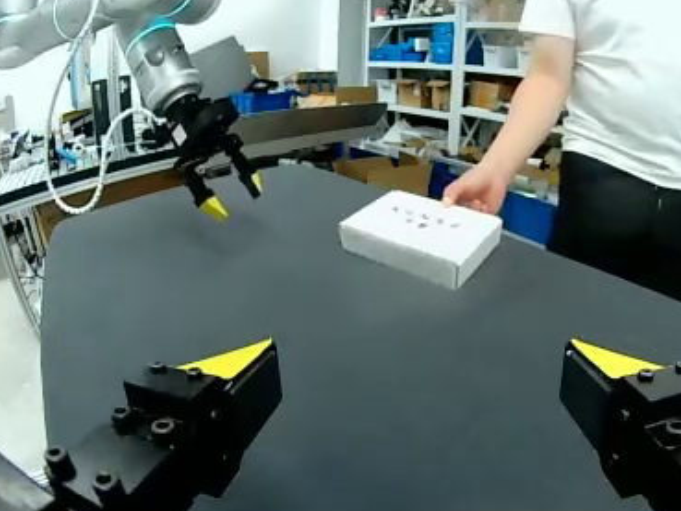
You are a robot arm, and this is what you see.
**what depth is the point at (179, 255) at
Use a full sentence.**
Measured from the camera, the point at (179, 255) is 58.1 cm away.

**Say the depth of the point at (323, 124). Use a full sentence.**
The camera sees the point at (323, 124) at a depth of 233.2 cm.

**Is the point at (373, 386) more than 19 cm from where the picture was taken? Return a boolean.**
True

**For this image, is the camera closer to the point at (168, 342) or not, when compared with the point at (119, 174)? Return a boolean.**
True

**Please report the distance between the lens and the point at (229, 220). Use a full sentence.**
Looking through the camera, the point at (229, 220) is about 70.3 cm away.

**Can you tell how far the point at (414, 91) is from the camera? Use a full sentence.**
The distance from the camera to the point at (414, 91) is 321.0 cm.

